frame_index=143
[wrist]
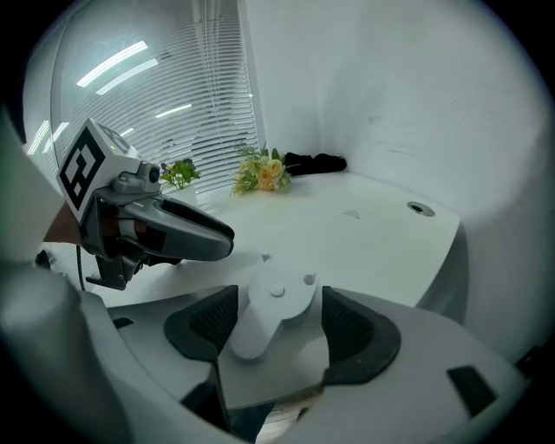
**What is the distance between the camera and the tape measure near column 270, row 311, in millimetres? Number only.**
79

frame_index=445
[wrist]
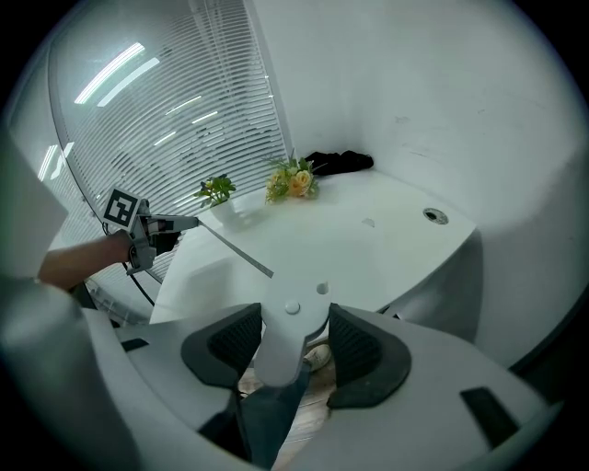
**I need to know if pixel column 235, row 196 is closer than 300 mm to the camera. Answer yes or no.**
No.

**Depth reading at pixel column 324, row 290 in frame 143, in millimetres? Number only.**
82

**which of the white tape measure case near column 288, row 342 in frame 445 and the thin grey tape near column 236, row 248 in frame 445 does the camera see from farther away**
thin grey tape

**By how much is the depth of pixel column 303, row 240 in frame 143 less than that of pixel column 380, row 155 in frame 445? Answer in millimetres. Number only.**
261

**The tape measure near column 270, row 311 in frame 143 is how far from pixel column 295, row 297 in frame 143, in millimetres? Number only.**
19

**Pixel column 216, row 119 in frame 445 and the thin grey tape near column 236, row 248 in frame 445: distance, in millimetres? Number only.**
521

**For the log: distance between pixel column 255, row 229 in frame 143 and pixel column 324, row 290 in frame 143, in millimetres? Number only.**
156

